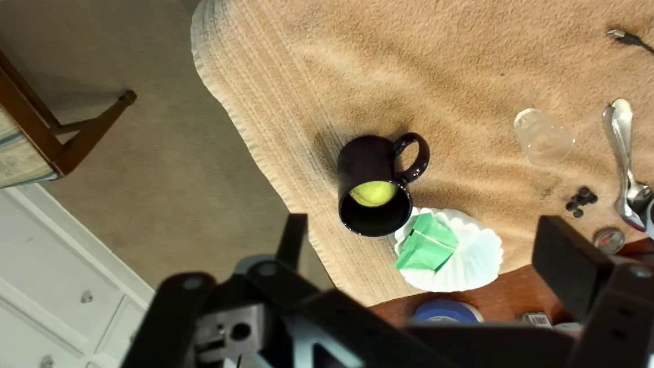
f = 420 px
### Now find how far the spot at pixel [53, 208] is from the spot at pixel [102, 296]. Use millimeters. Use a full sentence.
A straight line from the spot at pixel [102, 296] to the spot at pixel [53, 208] would be 368 millimeters long.

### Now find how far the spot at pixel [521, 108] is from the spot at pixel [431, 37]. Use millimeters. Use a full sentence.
A straight line from the spot at pixel [431, 37] to the spot at pixel [521, 108] would be 143 millimeters long.

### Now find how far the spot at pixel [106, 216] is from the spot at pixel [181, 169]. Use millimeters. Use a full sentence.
A straight line from the spot at pixel [181, 169] to the spot at pixel [106, 216] would be 383 millimeters long.

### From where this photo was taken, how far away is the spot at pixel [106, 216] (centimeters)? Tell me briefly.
The spot at pixel [106, 216] sits 161.0 centimeters from the camera.

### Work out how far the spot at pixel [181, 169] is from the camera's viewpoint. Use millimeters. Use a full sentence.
The spot at pixel [181, 169] lies at roughly 1488 millimeters from the camera.

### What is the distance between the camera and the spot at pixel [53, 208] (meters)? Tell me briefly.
The depth of the spot at pixel [53, 208] is 1.556 meters.

